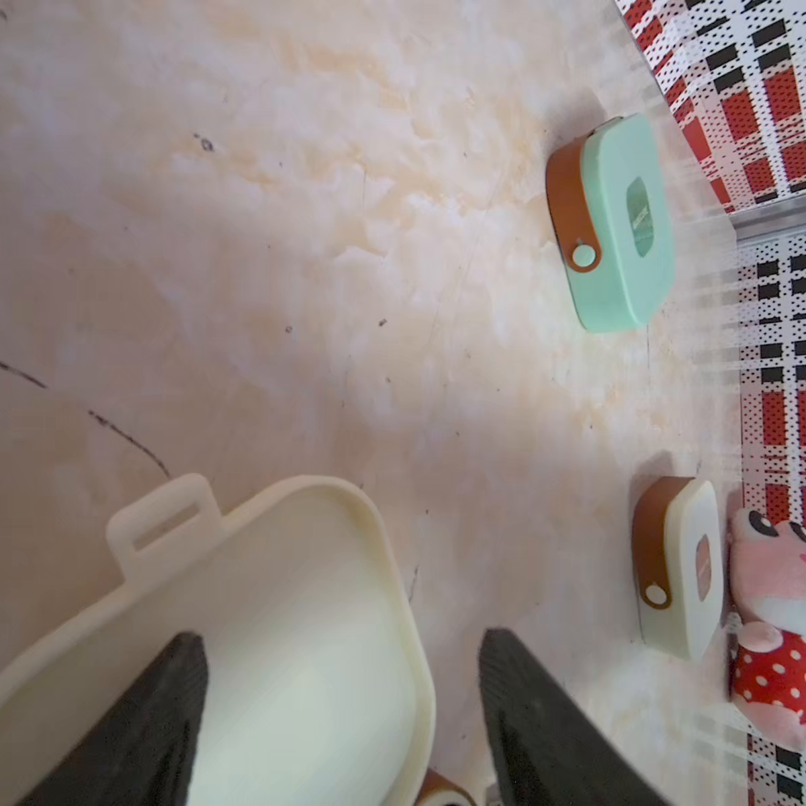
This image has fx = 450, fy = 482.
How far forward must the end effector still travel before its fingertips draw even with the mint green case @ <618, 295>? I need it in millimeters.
About 182 mm
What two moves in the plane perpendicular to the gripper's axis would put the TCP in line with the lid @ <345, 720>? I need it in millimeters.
1 mm to the right, 55 mm down
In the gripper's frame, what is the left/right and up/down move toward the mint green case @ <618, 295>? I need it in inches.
6.0 in to the right, 0.9 in up
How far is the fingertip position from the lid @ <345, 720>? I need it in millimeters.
About 58 mm
